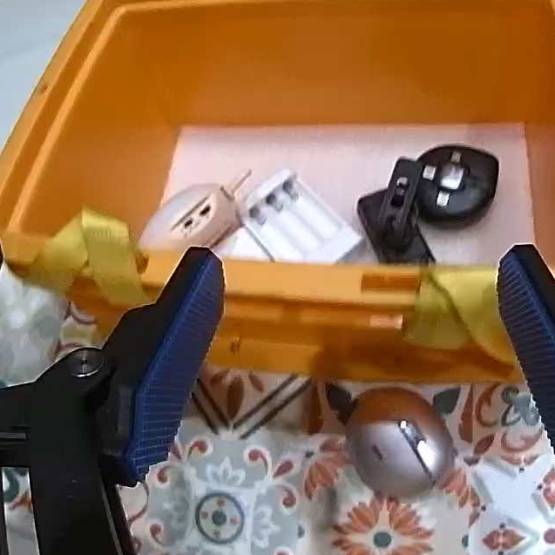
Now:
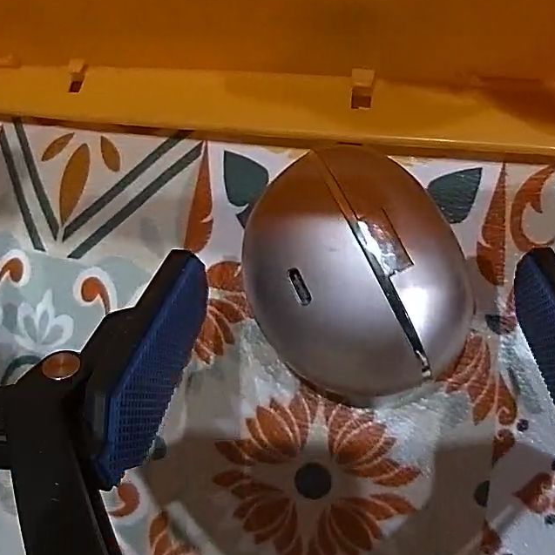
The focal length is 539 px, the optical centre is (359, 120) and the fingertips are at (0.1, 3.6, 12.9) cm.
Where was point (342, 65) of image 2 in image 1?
[388, 345]
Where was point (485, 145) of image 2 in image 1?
[462, 379]
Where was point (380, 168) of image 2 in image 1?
[409, 398]
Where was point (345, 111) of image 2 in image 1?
[390, 366]
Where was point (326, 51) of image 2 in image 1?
[380, 337]
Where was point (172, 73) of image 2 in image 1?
[293, 345]
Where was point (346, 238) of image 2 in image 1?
[396, 430]
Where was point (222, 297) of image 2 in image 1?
[332, 455]
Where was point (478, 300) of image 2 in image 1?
[459, 450]
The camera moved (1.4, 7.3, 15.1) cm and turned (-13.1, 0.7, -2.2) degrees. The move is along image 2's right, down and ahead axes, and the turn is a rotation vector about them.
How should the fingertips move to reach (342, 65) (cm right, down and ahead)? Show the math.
In image 1: (388, 345)
Lens distortion: too large to triangulate
Depth by eye ≈ 14.6 cm
Right of the camera = (x − centre x) × depth / focal length = (342 − 359) × 14.6 / 539 = -0.5 cm
Down from the camera = (y − centre y) × depth / focal length = (65 − 120) × 14.6 / 539 = -1.5 cm
Offset = (right, down, depth) − fingertips = (-0.5, -1.5, 14.6) − (0.1, 3.6, 12.9) = (-0.6, -5.1, 1.7) cm
Between the fingers? no
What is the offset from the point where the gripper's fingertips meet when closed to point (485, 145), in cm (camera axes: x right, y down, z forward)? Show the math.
In image 1: (462, 379)
Lens distortion: too large to triangulate
Depth by eye ≈ 14.1 cm
Right of the camera = (x − centre x) × depth / focal length = (485 − 359) × 14.1 / 539 = 3.3 cm
Down from the camera = (y − centre y) × depth / focal length = (145 − 120) × 14.1 / 539 = 0.7 cm
Offset = (right, down, depth) − fingertips = (3.3, 0.7, 14.1) − (0.1, 3.6, 12.9) = (3.2, -2.9, 1.2) cm
Between the fingers? no
